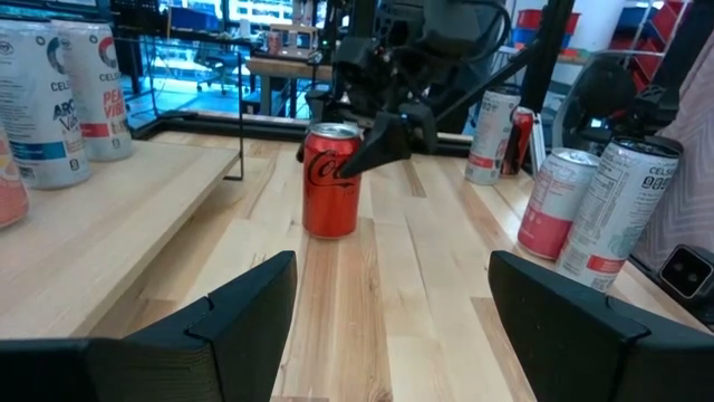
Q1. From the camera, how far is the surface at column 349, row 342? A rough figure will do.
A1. 286 millimeters

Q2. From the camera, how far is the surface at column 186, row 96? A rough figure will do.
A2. 3414 millimeters

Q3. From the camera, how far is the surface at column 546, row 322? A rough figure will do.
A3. 79 millimeters

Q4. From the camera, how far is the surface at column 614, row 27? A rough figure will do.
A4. 3120 millimeters

